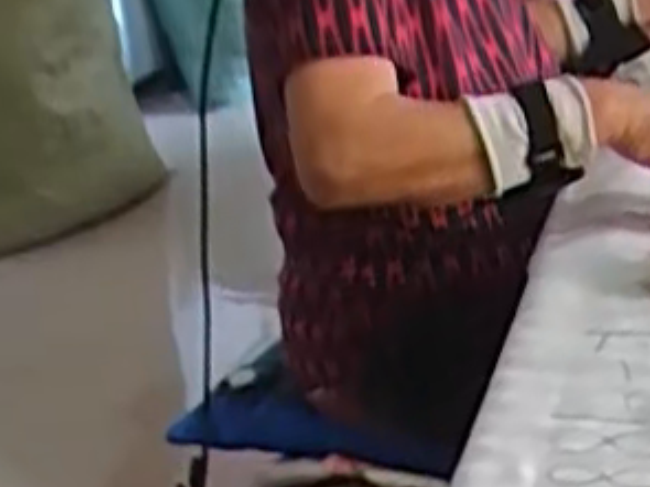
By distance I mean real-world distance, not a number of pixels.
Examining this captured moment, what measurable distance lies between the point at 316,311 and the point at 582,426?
1.622 ft

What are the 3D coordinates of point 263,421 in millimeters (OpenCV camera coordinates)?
(-57, 166, 1239)

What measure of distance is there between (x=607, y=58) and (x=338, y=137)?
0.55 metres

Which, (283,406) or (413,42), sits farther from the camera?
(283,406)

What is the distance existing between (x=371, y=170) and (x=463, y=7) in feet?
0.78

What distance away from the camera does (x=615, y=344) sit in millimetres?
795

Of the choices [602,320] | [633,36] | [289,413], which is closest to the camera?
[602,320]

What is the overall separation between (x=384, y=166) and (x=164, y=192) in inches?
65.49

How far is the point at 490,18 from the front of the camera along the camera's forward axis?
1.10m

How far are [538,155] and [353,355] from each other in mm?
303

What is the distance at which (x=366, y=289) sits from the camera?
3.668 feet

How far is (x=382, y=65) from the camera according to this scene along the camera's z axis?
0.98 m

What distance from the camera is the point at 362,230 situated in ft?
3.47

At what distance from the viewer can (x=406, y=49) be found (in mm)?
1016

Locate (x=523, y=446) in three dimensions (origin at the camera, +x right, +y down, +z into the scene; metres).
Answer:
(0.106, 0.108, 0.697)

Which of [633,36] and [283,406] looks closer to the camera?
[283,406]

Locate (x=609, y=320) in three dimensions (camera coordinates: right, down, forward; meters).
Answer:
(0.180, 0.048, 0.823)

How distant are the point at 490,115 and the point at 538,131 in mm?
38

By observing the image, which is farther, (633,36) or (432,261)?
(633,36)

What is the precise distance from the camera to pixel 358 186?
0.92m

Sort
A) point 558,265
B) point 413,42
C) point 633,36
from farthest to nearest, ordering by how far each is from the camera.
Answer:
point 633,36 > point 413,42 > point 558,265

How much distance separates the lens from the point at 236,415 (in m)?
1.25

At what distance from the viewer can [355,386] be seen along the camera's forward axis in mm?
1165
